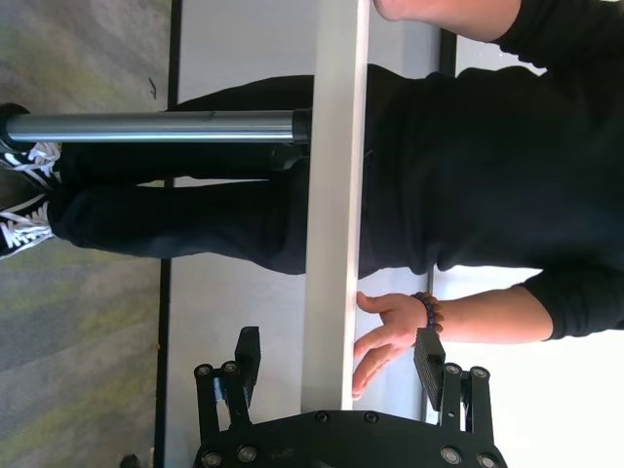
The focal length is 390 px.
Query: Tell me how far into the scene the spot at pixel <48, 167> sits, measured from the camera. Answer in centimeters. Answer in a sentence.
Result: It's about 82.0cm away.
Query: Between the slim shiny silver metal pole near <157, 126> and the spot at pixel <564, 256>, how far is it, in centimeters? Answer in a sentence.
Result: The distance is about 58.1cm.
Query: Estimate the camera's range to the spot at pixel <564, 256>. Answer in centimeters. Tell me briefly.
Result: Around 57.3cm.
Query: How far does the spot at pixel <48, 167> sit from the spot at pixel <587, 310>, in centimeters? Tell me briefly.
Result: Around 102.8cm, point to point.
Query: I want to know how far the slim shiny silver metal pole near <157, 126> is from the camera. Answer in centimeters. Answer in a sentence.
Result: Its depth is about 35.2cm.
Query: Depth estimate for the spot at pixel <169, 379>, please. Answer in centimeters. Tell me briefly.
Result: Looks like 146.6cm.
